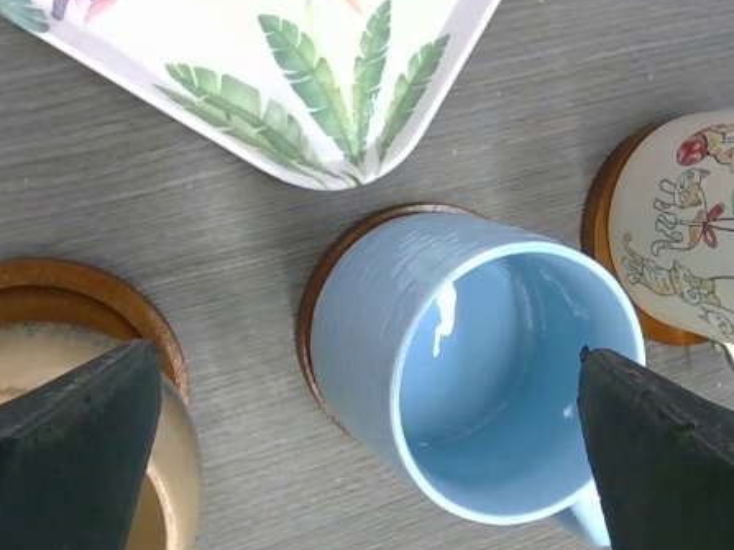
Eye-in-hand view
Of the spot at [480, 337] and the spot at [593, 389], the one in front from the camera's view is the spot at [593, 389].
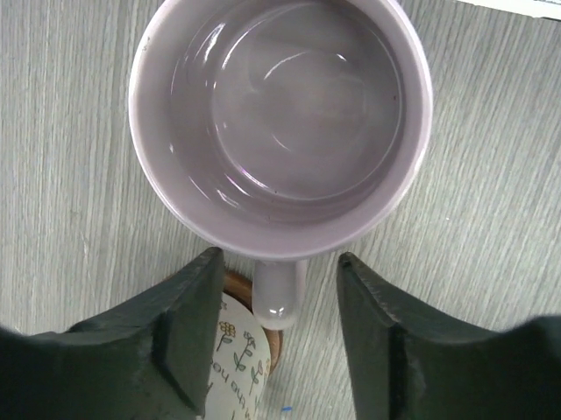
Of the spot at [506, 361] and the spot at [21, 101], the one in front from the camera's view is the spot at [506, 361].
